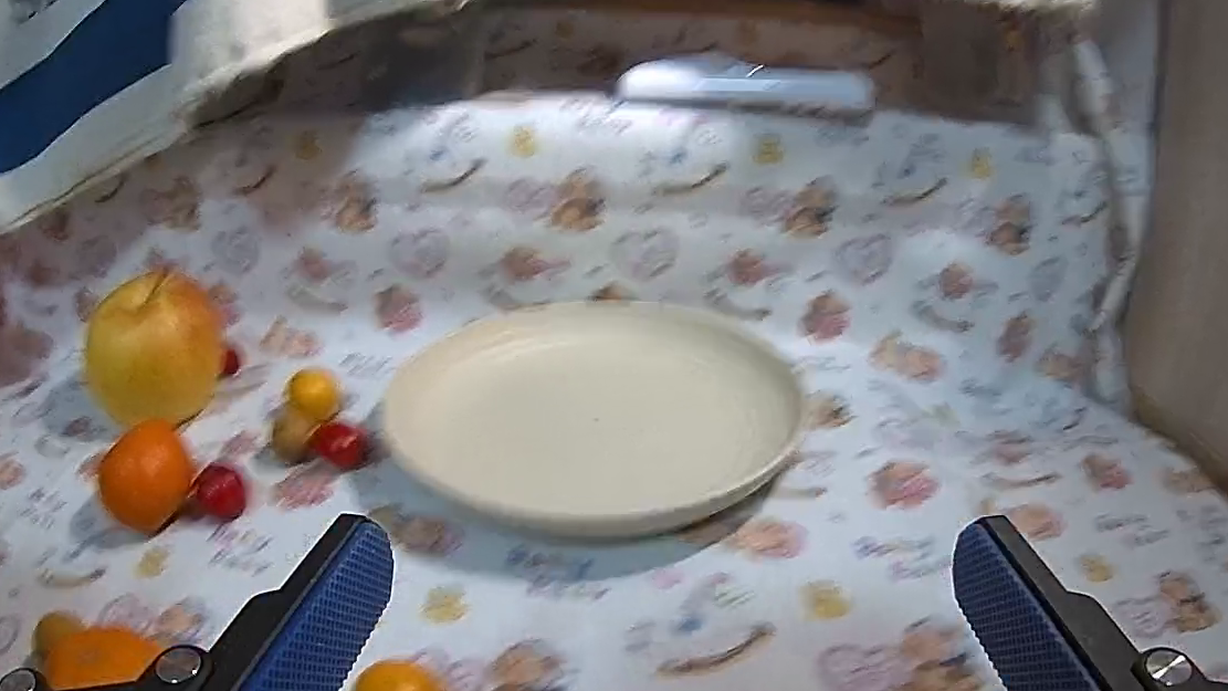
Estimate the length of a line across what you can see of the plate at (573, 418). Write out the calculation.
Real size ≈ 18.7 cm
Opposite edges: (381, 416), (800, 423)
Apparent size = sqrt((800 - 381)^2 + (423 - 416)^2) = 419 px
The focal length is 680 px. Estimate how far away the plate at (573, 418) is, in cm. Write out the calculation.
Depth = focal length * real size / apparent size = 680 * 18.7 / 419 = 30.3 cm
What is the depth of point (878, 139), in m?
0.36
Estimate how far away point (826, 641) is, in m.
0.20
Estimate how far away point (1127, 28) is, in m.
0.35
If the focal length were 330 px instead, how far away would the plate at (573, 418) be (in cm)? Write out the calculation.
Depth = focal length * real size / apparent size = 330 * 18.7 / 419 = 14.7 cm
